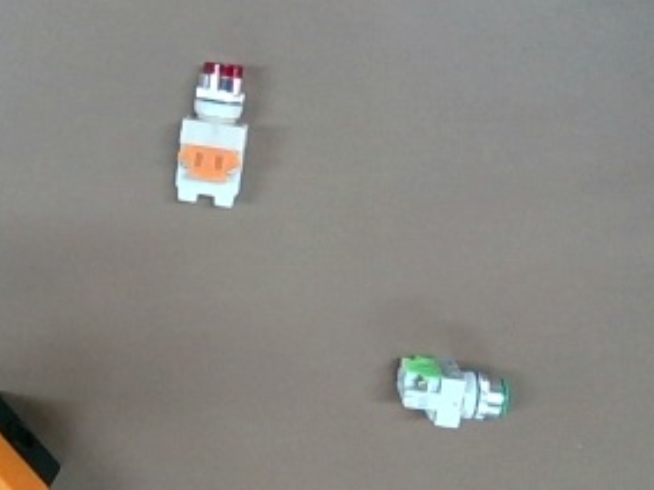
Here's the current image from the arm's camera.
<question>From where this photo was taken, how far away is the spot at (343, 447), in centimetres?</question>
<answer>58.3 centimetres</answer>
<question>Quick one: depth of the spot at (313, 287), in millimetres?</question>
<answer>559 millimetres</answer>
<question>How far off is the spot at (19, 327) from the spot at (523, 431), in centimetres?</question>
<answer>32.5 centimetres</answer>
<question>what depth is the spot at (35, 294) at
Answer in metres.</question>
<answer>0.555 metres</answer>
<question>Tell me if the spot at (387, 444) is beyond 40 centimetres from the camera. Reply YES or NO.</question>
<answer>YES</answer>
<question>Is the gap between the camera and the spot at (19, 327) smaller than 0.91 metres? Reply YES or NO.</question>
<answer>YES</answer>
